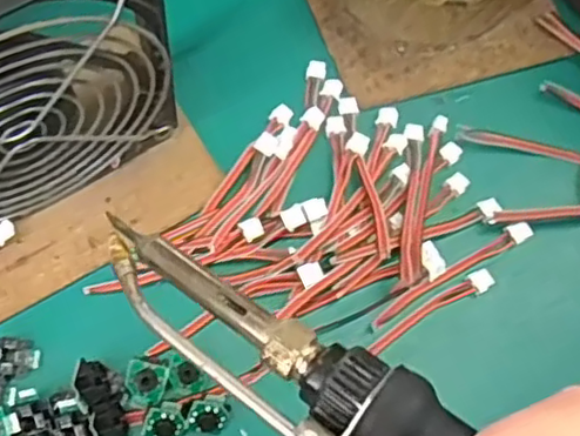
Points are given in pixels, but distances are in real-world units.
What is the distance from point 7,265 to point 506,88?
0.737ft

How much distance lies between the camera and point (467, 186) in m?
0.310

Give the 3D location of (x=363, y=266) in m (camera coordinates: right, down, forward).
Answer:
(0.027, 0.018, 0.283)

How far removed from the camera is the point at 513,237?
0.302 m

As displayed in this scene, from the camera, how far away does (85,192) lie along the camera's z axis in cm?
29.1

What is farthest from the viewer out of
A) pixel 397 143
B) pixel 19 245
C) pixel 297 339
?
pixel 397 143

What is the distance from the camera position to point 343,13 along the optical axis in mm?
329

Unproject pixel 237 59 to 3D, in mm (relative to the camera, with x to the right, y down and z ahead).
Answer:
(-23, -71, 319)

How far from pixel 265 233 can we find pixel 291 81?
0.074 m

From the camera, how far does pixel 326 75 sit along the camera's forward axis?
0.322 m

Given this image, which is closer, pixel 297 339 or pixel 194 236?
pixel 297 339

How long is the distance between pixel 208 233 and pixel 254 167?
3.3cm

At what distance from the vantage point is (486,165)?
312mm

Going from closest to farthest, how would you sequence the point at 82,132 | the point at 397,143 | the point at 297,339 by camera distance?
1. the point at 297,339
2. the point at 82,132
3. the point at 397,143

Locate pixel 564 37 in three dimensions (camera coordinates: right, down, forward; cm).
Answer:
(11.7, -7.9, 33.0)

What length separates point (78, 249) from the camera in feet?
0.930

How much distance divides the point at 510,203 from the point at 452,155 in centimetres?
3.0

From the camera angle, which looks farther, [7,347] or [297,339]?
[7,347]

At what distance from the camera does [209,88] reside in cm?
31.4

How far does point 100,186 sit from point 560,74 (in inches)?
8.02

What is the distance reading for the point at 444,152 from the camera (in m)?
0.314

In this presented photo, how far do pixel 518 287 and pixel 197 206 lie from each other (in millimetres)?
129
